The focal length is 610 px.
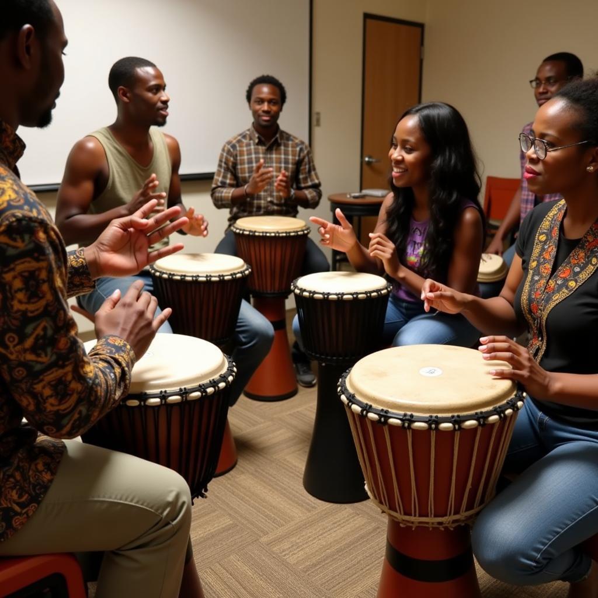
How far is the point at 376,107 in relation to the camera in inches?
216

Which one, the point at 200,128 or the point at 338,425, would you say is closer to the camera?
the point at 338,425

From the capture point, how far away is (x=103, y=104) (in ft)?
12.2

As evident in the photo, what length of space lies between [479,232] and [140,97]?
5.16ft

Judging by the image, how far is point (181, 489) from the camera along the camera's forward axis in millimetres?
1255

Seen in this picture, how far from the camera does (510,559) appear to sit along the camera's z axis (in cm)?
138

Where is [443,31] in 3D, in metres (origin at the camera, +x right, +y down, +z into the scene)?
(1.34, -2.48, 5.64)

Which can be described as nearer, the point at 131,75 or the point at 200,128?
the point at 131,75

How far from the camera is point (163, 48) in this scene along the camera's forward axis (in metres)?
3.90

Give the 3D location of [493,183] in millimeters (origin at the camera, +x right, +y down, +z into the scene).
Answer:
(1675, -997, 5246)

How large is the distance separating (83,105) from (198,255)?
1601mm

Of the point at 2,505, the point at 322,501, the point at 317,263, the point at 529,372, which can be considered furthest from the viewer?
the point at 317,263

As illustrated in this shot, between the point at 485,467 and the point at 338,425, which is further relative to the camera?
the point at 338,425

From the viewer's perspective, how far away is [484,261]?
10.2 feet

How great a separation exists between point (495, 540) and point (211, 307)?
1453mm

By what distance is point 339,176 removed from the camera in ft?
17.3

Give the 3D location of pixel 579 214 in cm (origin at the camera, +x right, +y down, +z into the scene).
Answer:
(75, -22, 163)

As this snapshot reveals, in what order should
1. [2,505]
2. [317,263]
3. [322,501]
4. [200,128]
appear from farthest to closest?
1. [200,128]
2. [317,263]
3. [322,501]
4. [2,505]

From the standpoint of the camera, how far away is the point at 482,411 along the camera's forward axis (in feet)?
4.55

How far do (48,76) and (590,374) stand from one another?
140cm

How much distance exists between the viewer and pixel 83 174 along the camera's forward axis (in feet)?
8.27

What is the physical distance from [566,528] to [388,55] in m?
4.89

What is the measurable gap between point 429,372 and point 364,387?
0.59 feet
